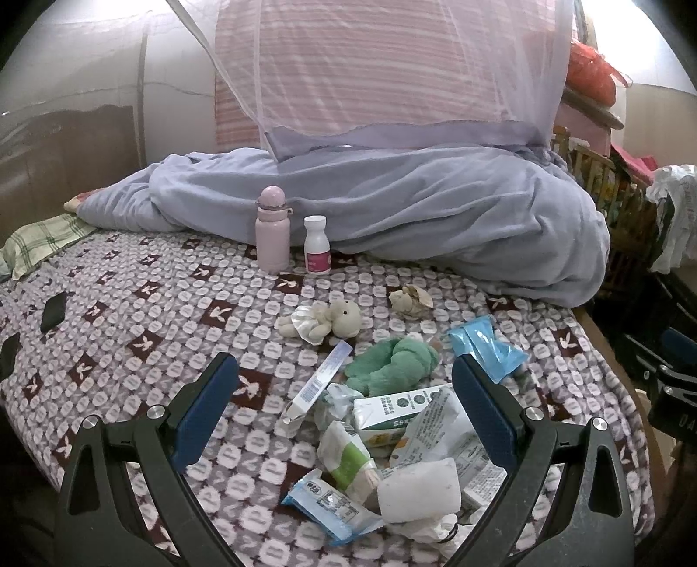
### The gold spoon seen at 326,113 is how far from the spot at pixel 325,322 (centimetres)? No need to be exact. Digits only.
Gold spoon not found

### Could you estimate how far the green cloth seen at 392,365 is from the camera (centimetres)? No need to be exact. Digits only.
29

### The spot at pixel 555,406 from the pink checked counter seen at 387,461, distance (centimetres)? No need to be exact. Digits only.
Not in the image

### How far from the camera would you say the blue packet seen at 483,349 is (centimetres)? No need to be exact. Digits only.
32

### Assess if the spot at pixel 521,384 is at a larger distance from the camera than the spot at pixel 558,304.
No

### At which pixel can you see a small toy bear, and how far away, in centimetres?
325,324, 37 cm

